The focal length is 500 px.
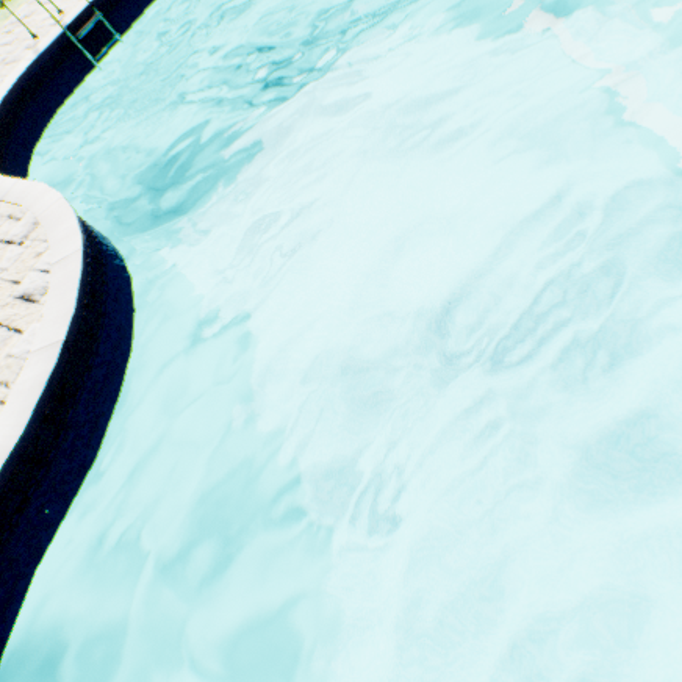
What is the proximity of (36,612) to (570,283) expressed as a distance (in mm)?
5402

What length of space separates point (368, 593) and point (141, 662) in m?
2.02

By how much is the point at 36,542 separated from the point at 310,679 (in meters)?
2.51

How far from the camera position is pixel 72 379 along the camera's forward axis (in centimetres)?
421

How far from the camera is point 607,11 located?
6389mm

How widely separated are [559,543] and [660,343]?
6.84 ft

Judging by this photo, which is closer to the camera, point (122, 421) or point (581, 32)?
point (122, 421)

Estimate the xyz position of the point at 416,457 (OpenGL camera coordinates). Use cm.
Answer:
(79, -113, -515)

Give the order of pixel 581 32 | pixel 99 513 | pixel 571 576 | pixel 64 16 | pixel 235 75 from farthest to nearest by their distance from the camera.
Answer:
pixel 235 75
pixel 64 16
pixel 581 32
pixel 99 513
pixel 571 576

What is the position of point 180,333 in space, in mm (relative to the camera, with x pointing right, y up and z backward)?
(-1688, 122, -5643)

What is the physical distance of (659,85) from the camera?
5493mm

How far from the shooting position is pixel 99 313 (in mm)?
4568

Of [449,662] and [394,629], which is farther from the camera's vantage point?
[394,629]

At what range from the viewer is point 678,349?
176 inches

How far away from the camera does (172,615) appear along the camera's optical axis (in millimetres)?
5296

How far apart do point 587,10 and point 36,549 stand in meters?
9.02

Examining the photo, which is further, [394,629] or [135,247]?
[135,247]

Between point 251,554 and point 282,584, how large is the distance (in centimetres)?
47

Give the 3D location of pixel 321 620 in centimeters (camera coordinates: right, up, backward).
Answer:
(-13, -247, -493)

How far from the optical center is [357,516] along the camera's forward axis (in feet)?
17.0

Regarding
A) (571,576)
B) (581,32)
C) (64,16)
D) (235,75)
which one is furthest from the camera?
(235,75)

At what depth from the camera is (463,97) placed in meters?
7.17

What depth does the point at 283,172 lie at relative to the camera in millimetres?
8120
